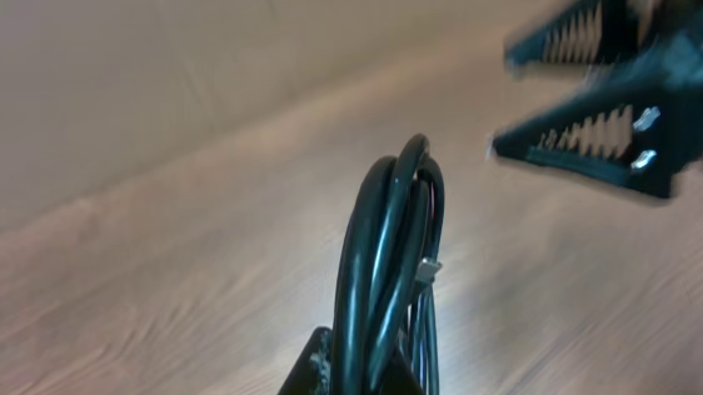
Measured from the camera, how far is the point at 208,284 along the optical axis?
56.8 cm

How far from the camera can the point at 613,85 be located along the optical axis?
0.16m

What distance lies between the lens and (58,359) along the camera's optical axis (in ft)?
1.73

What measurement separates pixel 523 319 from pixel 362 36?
509 millimetres

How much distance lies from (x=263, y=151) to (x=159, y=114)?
0.16m

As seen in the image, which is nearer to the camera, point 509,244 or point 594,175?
point 594,175

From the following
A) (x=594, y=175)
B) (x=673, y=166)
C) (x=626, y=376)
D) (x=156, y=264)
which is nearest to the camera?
(x=673, y=166)

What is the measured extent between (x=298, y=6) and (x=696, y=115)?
55.1 centimetres

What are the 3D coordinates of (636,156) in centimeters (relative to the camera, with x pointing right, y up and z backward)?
(12.7, 1.8, -17.7)

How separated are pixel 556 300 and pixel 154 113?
2.062 ft

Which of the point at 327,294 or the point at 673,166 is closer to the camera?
the point at 673,166

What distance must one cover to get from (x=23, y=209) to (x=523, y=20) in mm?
942

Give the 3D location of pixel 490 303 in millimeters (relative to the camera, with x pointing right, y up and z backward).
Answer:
(185, -140, -531)

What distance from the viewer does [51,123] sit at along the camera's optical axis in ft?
1.80

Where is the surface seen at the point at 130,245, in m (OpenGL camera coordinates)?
(-0.327, -0.072, -0.605)

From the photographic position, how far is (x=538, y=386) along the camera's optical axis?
1.562ft

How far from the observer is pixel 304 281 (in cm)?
56.2

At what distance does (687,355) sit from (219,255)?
0.63 meters

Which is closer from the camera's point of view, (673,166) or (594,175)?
(673,166)

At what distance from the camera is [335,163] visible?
65.9 cm

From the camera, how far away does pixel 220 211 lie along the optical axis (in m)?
0.63

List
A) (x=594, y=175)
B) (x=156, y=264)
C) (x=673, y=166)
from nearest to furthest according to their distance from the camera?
(x=673, y=166) → (x=594, y=175) → (x=156, y=264)

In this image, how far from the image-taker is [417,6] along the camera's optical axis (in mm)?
703
